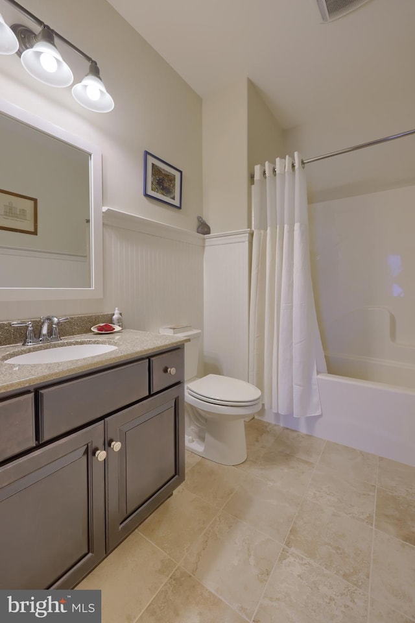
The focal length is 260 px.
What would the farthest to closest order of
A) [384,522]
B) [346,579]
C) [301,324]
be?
[301,324] → [384,522] → [346,579]

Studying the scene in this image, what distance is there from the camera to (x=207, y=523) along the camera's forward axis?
1.16 metres

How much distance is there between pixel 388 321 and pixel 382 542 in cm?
169

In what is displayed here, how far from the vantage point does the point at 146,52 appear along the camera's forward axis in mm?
1688

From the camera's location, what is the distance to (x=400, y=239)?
2.19 metres

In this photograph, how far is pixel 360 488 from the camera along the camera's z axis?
4.50 feet

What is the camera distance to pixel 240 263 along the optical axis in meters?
2.05

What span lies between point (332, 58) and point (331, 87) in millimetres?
307

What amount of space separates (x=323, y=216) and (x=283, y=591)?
2662 millimetres

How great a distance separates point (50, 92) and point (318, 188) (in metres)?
2.27

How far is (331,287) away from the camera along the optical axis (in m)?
2.51

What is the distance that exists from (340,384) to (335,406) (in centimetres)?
17

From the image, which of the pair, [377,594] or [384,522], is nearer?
[377,594]

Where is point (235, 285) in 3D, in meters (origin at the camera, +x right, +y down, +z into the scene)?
(0.22, -0.21, 2.09)

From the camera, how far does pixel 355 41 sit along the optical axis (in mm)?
1696

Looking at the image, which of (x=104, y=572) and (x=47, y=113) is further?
(x=47, y=113)

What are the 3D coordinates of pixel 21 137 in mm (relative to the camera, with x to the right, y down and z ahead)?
(-817, -763, 1133)

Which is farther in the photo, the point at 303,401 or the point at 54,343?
the point at 303,401

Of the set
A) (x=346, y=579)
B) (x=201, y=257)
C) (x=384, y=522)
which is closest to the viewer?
(x=346, y=579)

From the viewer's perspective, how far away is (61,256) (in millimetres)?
1292

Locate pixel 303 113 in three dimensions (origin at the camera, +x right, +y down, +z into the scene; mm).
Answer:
(884, -1831, 2381)

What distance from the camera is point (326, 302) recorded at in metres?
2.55

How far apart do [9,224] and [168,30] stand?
5.27 feet
